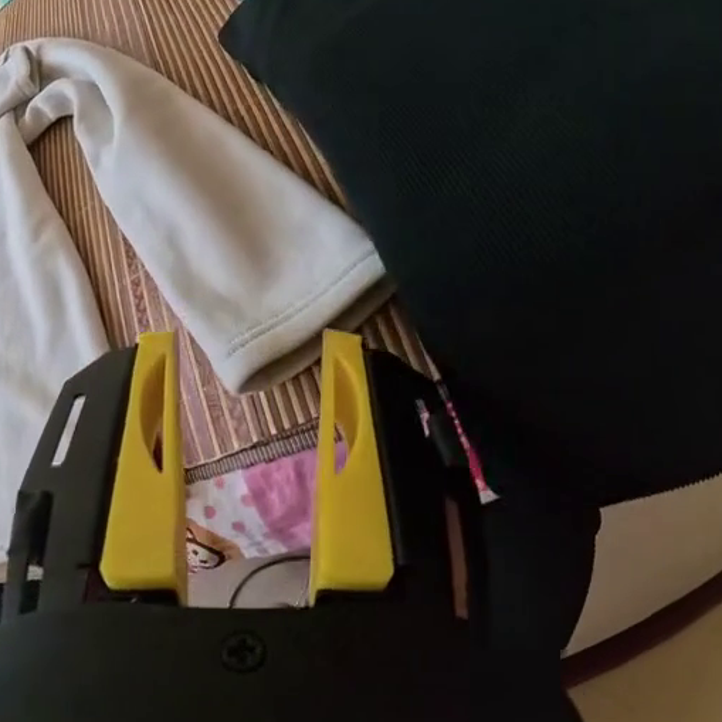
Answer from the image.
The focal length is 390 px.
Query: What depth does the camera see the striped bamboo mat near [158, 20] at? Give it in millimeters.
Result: 312
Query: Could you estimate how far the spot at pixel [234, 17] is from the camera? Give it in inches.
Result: 10.0
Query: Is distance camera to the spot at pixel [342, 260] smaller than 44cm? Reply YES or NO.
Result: YES
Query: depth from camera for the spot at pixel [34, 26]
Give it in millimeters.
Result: 346
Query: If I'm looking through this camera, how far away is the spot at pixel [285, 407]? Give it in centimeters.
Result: 25.3
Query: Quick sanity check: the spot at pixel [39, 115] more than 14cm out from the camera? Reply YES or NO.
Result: YES
